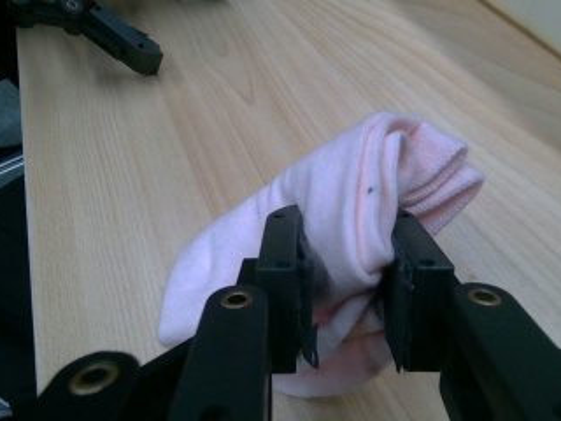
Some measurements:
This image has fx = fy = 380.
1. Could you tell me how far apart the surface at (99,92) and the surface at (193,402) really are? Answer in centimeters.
23.6
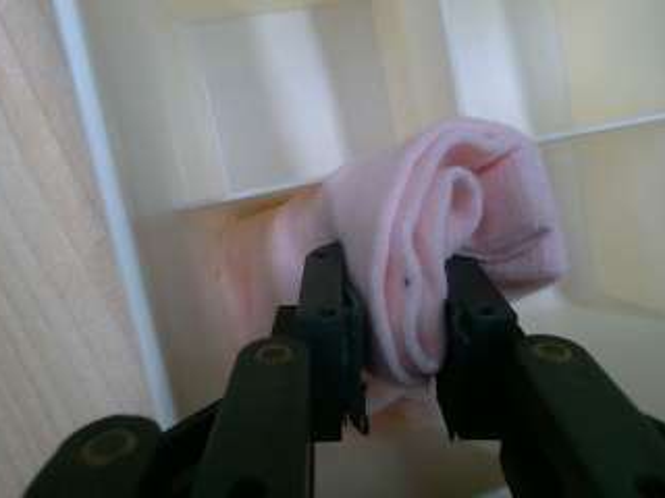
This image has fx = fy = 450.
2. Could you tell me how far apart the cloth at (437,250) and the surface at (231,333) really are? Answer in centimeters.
8.1
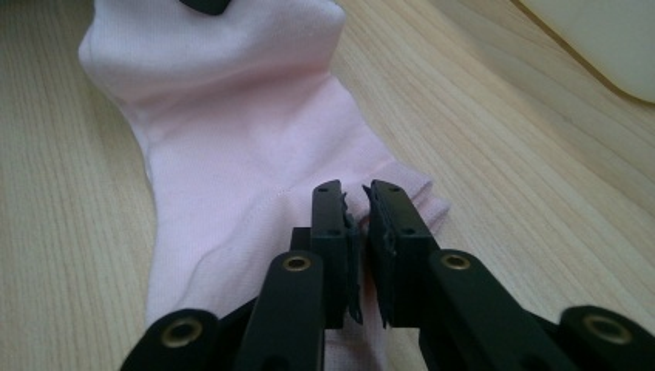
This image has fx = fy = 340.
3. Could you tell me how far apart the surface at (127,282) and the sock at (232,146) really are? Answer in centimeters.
5.6
